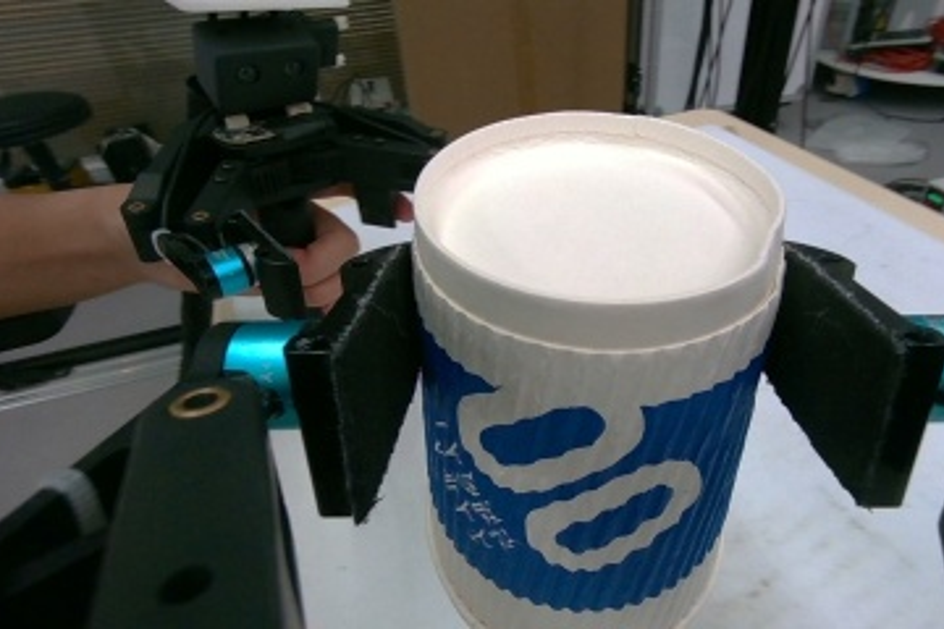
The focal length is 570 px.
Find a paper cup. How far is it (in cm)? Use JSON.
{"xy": [596, 218], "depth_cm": 8.7}
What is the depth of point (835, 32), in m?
2.606
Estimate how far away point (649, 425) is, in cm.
7.9
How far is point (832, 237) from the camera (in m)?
0.445
